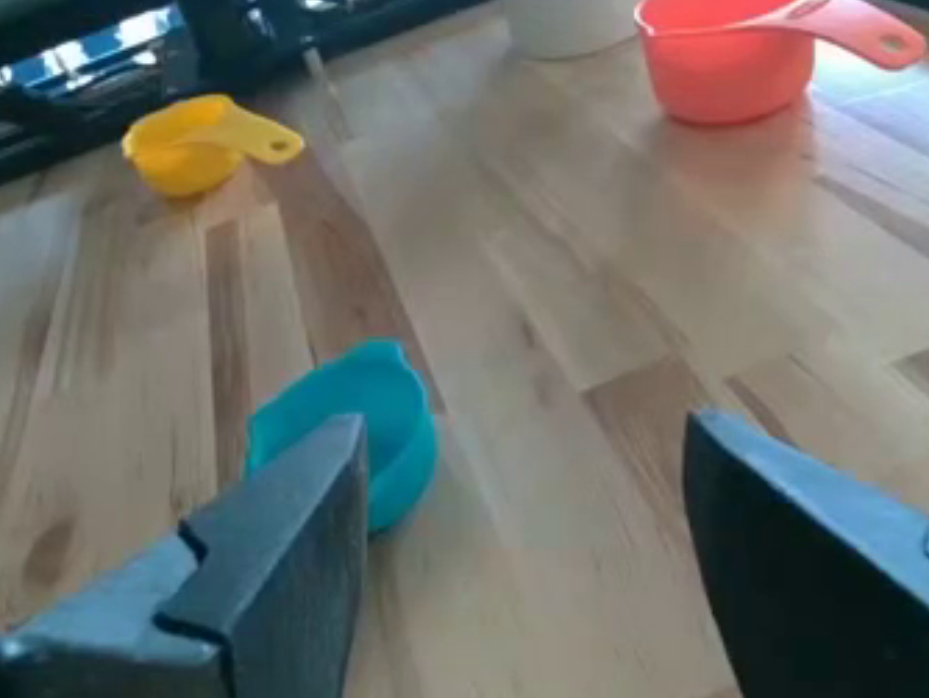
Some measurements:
fingertip line-up move for the red measuring cup at pixel column 741, row 43	11.8 cm right, 2.1 cm up
the blue cup at pixel column 368, row 385 side-to-side offset relative to the gripper	4.0 cm left
the blue cup at pixel column 368, row 385 offset from the fingertips along pointing direction	17.8 cm
